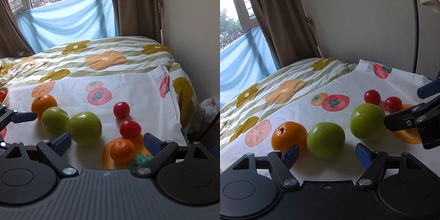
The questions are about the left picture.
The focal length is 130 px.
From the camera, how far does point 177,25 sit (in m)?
0.759

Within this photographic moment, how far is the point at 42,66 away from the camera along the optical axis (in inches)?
37.05

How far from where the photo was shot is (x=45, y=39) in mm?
1324

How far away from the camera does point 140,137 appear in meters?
0.202

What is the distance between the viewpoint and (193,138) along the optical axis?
57.2 cm

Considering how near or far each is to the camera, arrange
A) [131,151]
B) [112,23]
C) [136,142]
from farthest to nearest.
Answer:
[112,23], [136,142], [131,151]

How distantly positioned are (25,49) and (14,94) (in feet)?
4.948

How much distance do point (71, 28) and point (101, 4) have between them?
1.541 ft

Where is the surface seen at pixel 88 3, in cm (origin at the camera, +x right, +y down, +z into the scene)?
(-23.9, -121.4, 105.2)

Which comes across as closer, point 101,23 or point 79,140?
point 79,140

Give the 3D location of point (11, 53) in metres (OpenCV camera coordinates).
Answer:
(-1.415, -0.801, 1.297)

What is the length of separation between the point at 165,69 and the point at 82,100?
8.87 inches

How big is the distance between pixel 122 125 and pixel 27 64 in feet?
3.928

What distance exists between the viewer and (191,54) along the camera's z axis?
701mm

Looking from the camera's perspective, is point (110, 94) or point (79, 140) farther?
point (110, 94)

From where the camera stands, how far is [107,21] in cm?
124.1

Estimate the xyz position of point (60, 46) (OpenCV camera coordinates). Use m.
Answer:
(-0.508, -0.649, 1.124)

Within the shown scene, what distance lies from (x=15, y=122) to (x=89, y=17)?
150.3 centimetres

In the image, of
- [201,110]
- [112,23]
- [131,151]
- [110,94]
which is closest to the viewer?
[131,151]

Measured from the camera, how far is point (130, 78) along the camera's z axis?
319 millimetres

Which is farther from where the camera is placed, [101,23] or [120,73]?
[101,23]

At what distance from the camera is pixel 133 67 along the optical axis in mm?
693

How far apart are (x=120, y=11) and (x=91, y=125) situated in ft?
4.359
